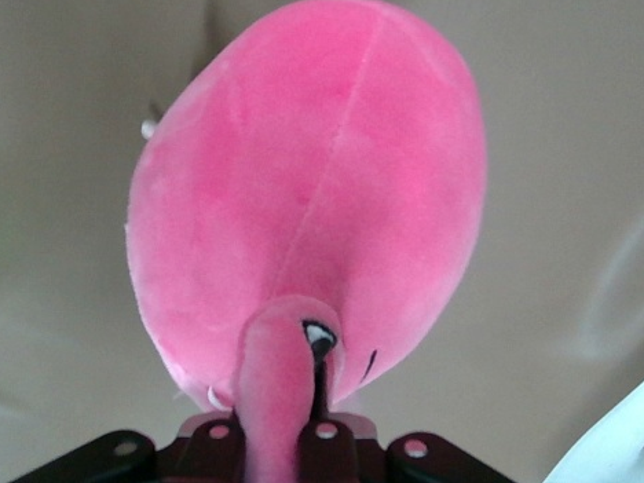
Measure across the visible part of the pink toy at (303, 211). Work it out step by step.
Real size ≈ 15.9 cm
Endpoints: (183, 389), (430, 26)
Apparent size = sqrt((430 - 183)^2 + (389 - 26)^2) = 439 px
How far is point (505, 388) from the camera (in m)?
0.696
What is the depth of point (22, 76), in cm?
56.6
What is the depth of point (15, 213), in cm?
67.5
